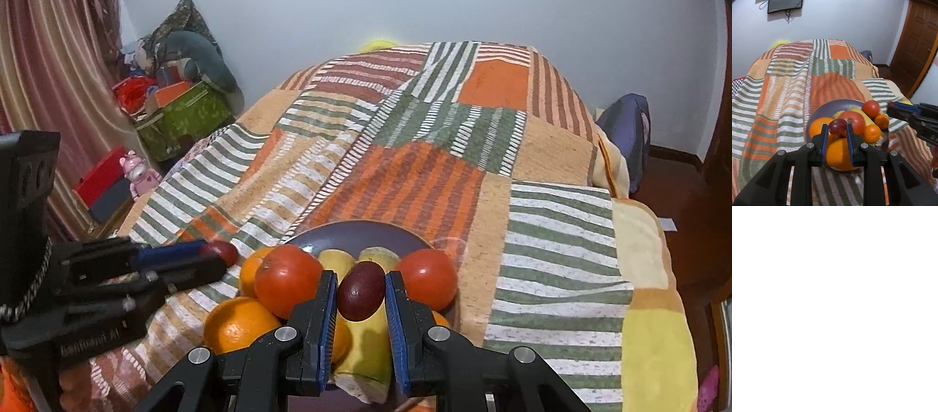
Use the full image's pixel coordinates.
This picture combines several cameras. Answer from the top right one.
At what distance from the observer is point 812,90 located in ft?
0.97

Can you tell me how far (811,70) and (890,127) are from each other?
1.120ft

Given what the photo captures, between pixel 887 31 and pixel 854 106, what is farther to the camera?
pixel 887 31

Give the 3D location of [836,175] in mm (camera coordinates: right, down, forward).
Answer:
(2, 139, 149)

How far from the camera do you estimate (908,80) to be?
1.54 meters

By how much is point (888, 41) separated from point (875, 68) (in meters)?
1.65

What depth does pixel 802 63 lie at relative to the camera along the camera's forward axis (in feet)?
1.29

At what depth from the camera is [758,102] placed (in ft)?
0.80

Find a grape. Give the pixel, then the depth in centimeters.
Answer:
(837, 126), 11.7 centimeters

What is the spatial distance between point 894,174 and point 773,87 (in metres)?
0.38

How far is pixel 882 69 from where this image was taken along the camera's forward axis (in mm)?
1920

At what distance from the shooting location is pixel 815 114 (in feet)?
0.77

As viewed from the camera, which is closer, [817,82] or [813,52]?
[817,82]

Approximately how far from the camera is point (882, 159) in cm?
6.1

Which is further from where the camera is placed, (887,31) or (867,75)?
(887,31)

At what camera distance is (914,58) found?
1248mm

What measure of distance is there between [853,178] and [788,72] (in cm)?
41.2

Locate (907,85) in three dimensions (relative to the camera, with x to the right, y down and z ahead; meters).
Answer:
(1.524, -0.360, 1.630)
